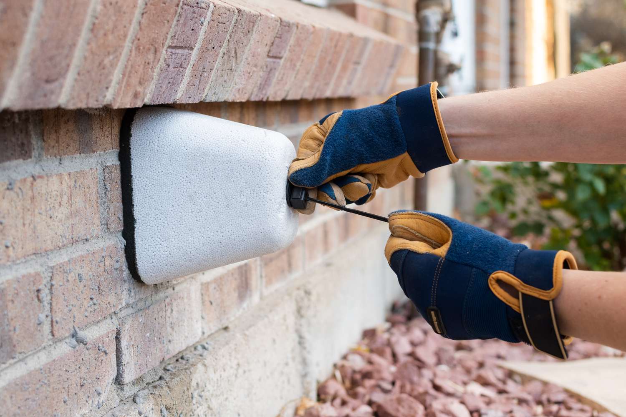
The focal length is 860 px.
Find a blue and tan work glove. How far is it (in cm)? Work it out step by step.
Location: (477, 280)
Opposite edges: (389, 239), (569, 339)
Apparent size = √((569 − 389)² + (339 − 239)²) = 206 px
Real size ≈ 19.7 cm
Distance from the camera = focal length × real size / apparent size = 860 × 19.7 / 206 = 82.2 cm
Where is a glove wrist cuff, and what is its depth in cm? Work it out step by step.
Location: (535, 297)
Opposite edges: (530, 250), (541, 351)
Apparent size = √((541 − 530)² + (351 − 250)²) = 102 px
Real size ≈ 9.5 cm
Distance from the camera = focal length × real size / apparent size = 860 × 9.5 / 102 = 80.1 cm
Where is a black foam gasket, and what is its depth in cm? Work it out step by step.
Location: (127, 192)
Opposite edges: (126, 110), (135, 279)
Apparent size = √((135 − 126)² + (279 − 110)²) = 169 px
Real size ≈ 16.5 cm
Distance from the camera = focal length × real size / apparent size = 860 × 16.5 / 169 = 84.0 cm
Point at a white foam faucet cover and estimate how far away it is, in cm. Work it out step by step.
Location: (201, 192)
Opposite edges: (122, 187), (285, 198)
Apparent size = √((285 − 122)² + (198 − 187)²) = 163 px
Real size ≈ 15.9 cm
Distance from the camera = focal length × real size / apparent size = 860 × 15.9 / 163 = 83.9 cm
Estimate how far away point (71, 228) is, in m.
0.776
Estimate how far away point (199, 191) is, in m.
0.843
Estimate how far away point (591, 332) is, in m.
0.792
